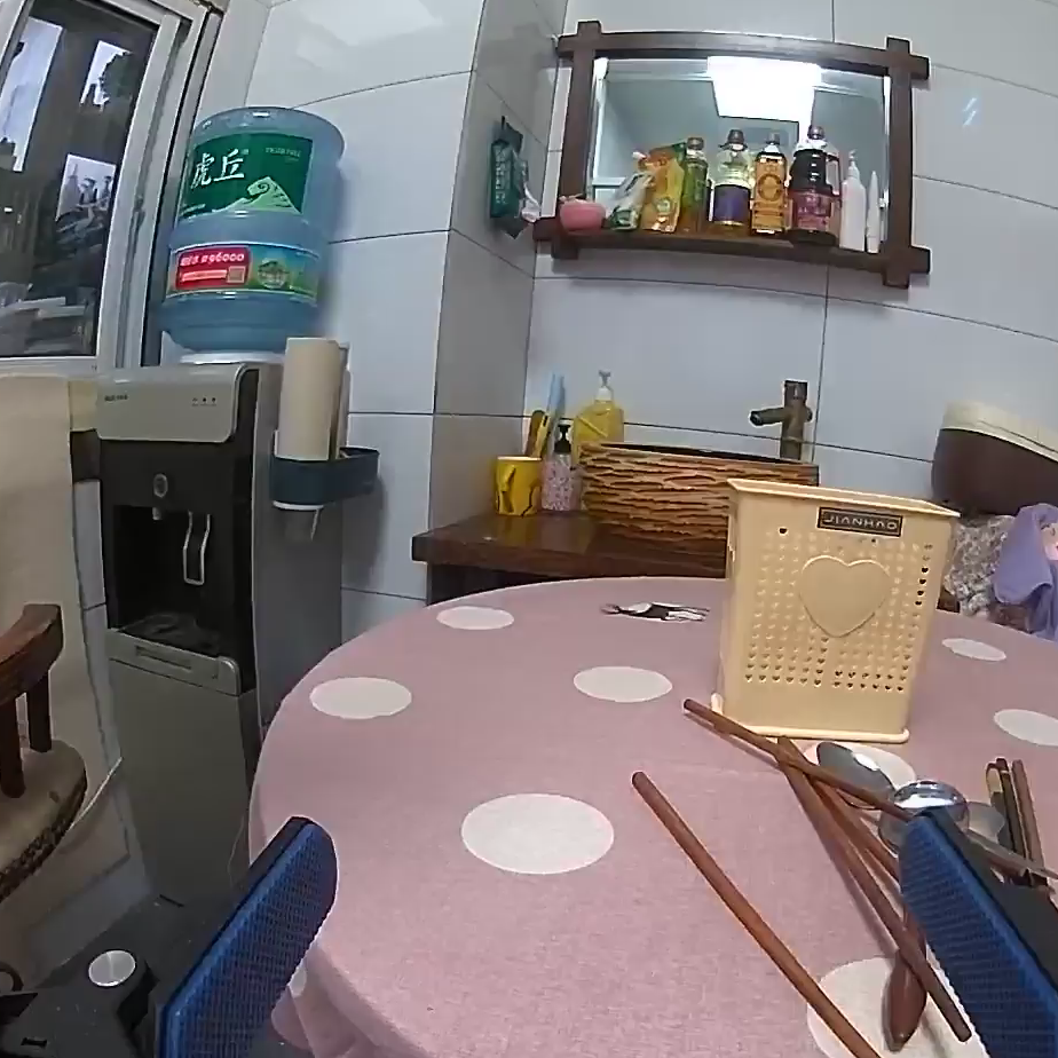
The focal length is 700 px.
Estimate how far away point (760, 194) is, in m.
1.127
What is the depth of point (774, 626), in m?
0.422
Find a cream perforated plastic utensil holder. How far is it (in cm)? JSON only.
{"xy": [834, 576], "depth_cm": 40.8}
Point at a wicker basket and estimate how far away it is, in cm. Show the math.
Pixel: (662, 492)
Edges: (691, 544), (701, 451)
Apparent span = sqrt((701 - 691)**2 + (544 - 451)**2) = 94 px
Actual span ~ 13.3 cm
Depth = focal length * actual span / apparent span = 700 * 13.3 / 94 = 99.0 cm
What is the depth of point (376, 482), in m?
1.083
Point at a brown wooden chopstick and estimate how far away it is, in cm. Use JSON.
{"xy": [771, 942], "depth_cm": 24.7}
